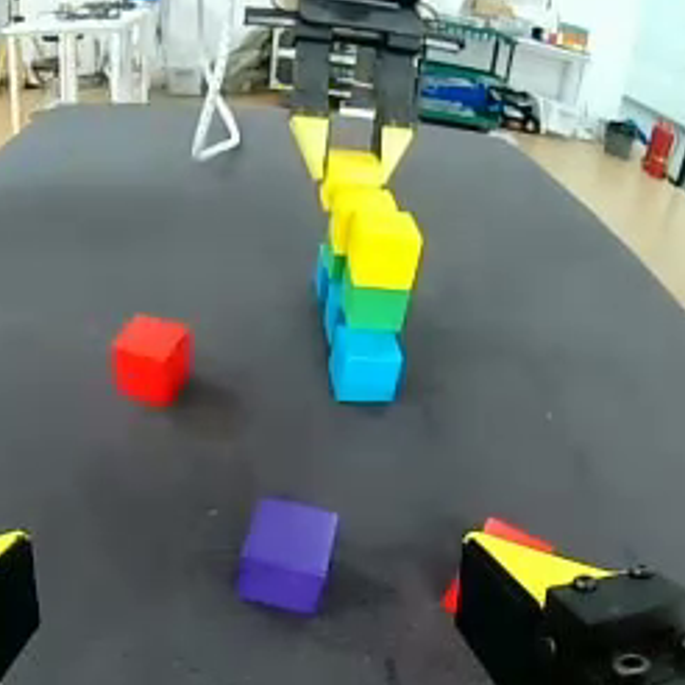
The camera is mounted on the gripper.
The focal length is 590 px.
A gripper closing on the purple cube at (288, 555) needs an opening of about 0.030 metres.
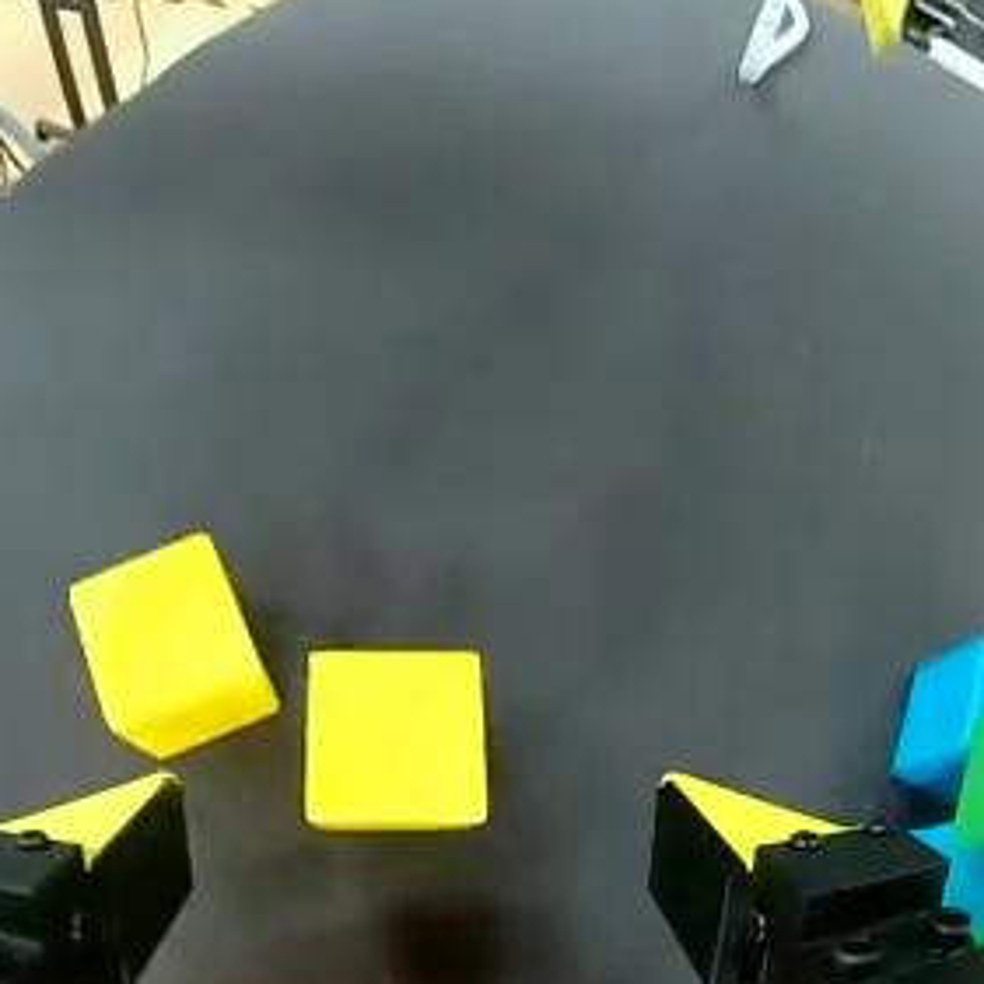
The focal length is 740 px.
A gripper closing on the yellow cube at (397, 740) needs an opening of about 0.029 metres.
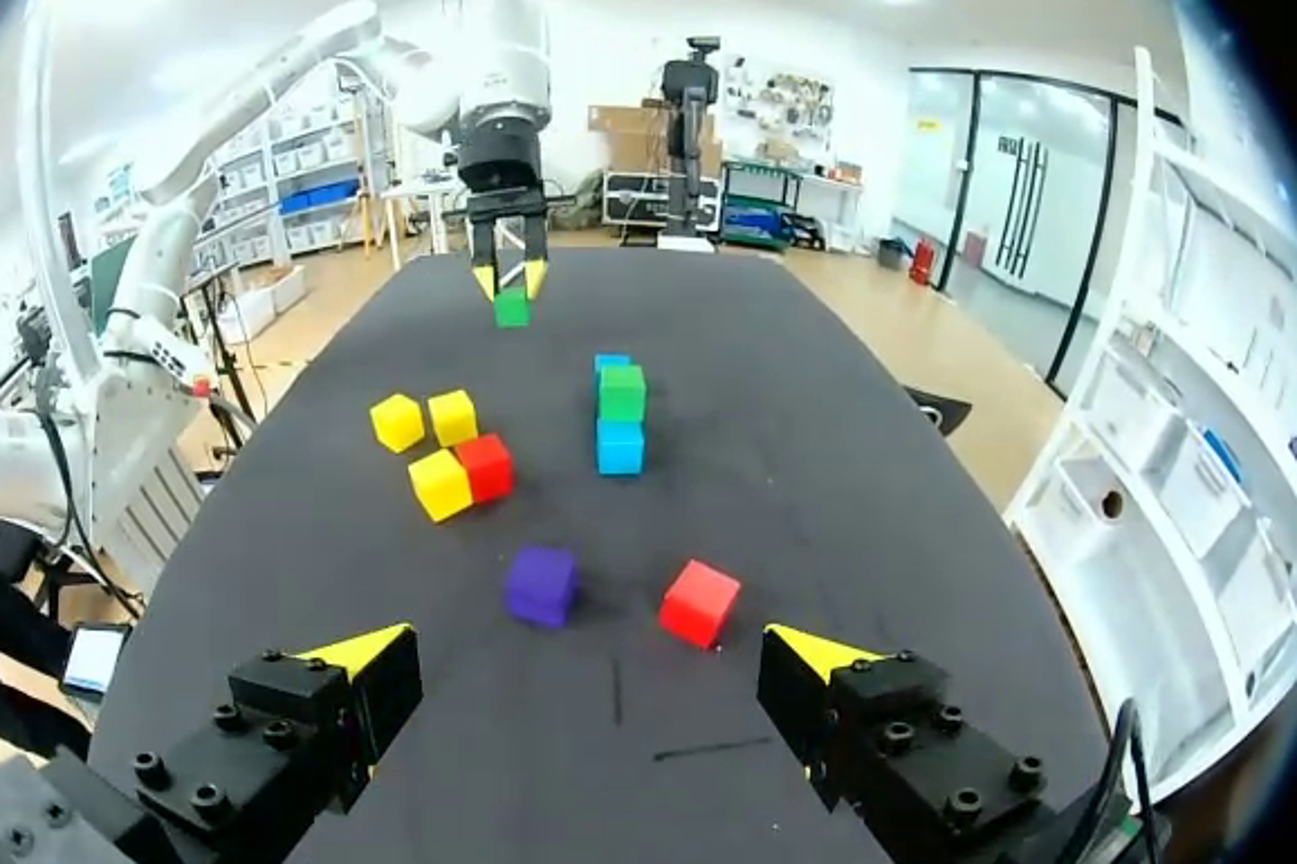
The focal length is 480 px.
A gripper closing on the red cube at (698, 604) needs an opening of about 0.033 metres.
